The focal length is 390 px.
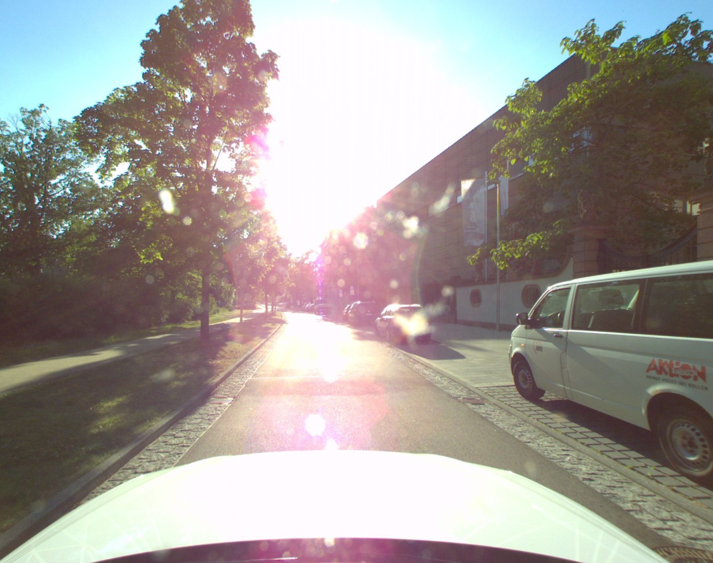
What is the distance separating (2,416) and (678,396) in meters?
7.47

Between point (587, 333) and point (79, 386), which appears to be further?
point (79, 386)

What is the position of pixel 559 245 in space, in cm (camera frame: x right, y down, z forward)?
(751, -130, 1552)

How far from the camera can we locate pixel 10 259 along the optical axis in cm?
3560

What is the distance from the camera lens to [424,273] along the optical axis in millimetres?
40311

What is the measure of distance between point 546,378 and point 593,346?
49.8 inches

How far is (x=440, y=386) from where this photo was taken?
758cm

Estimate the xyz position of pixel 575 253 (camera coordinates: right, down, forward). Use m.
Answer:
(7.58, -0.95, 14.55)

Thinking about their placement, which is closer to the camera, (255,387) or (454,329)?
(255,387)

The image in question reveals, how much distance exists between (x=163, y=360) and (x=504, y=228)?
1716 cm

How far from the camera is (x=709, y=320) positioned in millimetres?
3599

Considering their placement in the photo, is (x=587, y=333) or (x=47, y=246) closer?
(x=587, y=333)

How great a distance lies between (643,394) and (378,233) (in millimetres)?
49548

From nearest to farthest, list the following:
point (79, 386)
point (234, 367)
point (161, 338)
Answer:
point (79, 386) < point (234, 367) < point (161, 338)

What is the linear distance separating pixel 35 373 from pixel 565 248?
1735 cm

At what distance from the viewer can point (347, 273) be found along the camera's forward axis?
56.0 m

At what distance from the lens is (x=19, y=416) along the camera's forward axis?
14.5ft

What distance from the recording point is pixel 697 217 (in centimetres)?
1023

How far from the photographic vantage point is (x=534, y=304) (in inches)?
252

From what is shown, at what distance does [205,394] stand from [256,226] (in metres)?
8.04

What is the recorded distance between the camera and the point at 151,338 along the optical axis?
1402 cm

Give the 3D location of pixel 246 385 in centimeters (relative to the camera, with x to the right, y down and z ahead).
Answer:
(-218, 201, 728)

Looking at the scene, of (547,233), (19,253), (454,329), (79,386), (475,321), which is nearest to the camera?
(79,386)
